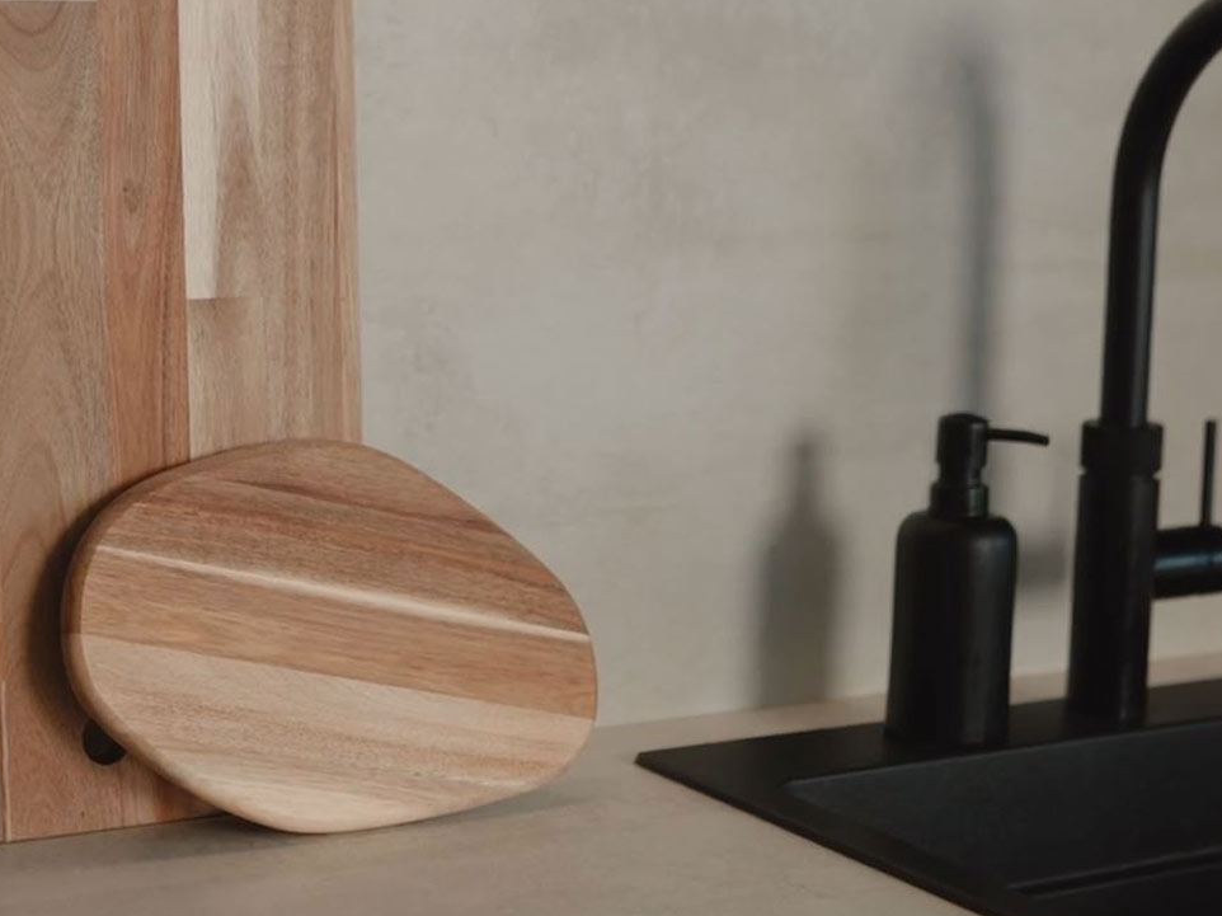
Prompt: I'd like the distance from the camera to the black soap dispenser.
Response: 1.82 metres

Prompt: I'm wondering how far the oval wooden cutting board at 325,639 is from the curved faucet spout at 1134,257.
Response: 0.54 metres

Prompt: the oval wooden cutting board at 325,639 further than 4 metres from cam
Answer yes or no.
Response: No

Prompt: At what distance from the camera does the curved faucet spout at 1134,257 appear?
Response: 1.88 metres

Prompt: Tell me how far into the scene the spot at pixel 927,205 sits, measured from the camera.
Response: 1.94 metres

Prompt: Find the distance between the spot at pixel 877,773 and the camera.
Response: 1.80 metres

